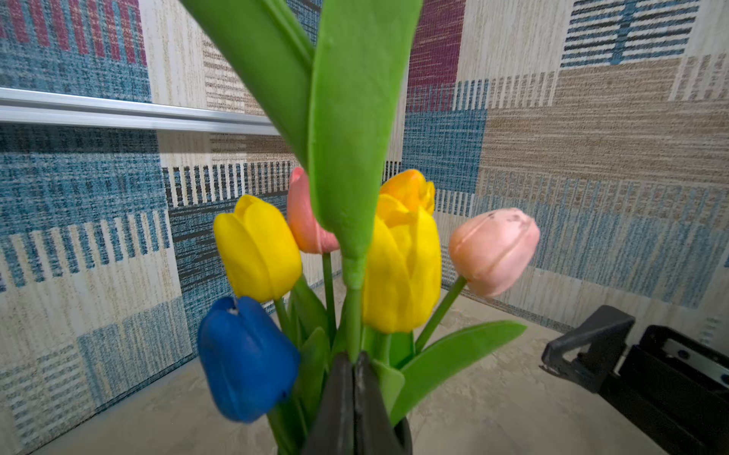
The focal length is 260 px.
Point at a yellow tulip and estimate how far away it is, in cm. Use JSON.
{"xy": [254, 237], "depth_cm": 10.4}
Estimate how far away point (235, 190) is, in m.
0.491
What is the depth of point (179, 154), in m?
0.405
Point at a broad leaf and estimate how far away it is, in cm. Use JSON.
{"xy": [459, 349], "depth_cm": 12.2}
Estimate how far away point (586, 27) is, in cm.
47.5
